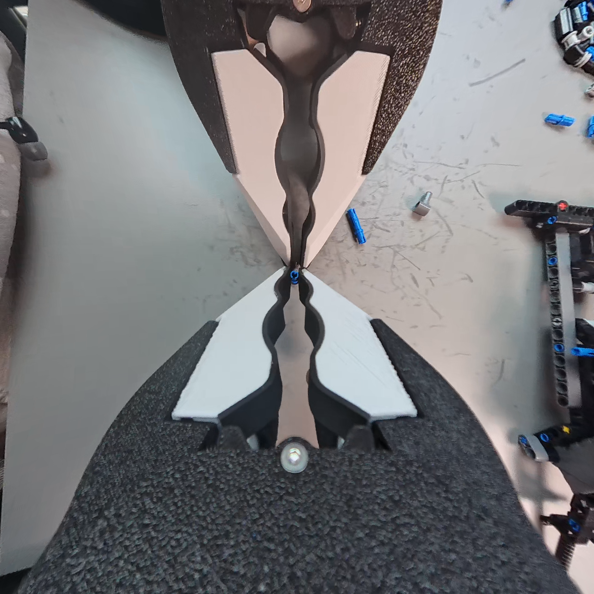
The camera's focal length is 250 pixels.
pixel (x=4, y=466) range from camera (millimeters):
161
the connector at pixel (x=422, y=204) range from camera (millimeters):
163
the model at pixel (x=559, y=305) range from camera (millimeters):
160
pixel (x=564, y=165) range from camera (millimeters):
174
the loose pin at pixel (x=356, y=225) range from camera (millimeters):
163
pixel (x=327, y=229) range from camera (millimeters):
138
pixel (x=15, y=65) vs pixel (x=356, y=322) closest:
pixel (x=356, y=322)
